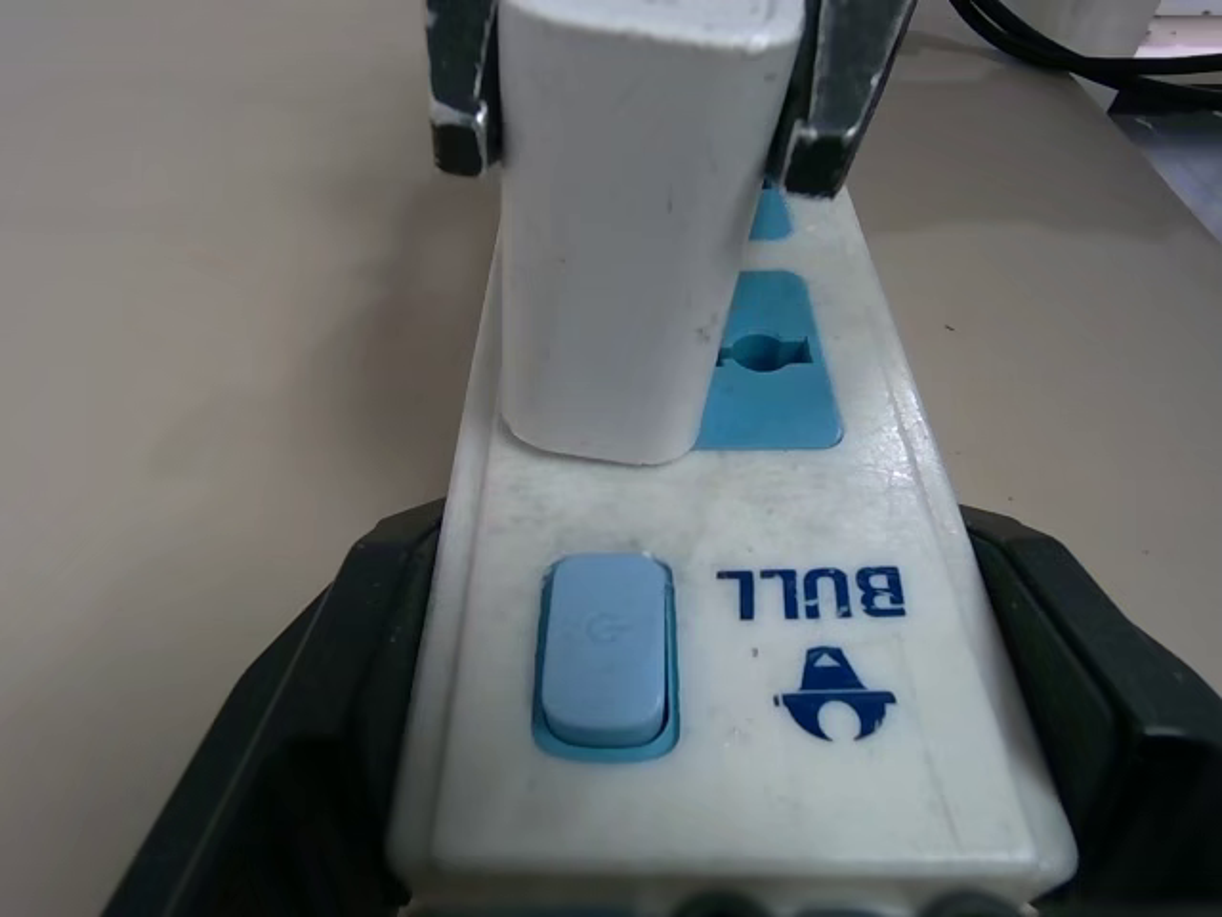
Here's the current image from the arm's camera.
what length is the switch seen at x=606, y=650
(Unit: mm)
19 mm.

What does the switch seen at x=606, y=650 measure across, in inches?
0.5 in.

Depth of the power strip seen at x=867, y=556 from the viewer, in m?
0.077 m.

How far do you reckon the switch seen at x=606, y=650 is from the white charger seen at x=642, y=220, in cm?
3.8 cm.

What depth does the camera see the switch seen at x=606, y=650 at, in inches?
2.7 in.

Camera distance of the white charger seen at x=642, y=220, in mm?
65 mm.

